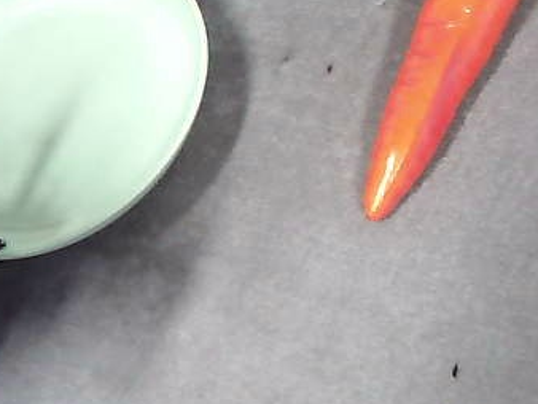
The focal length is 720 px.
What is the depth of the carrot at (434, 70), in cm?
32.5
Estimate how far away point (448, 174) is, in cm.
33.5
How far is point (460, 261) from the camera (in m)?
0.322
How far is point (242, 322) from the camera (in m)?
0.343
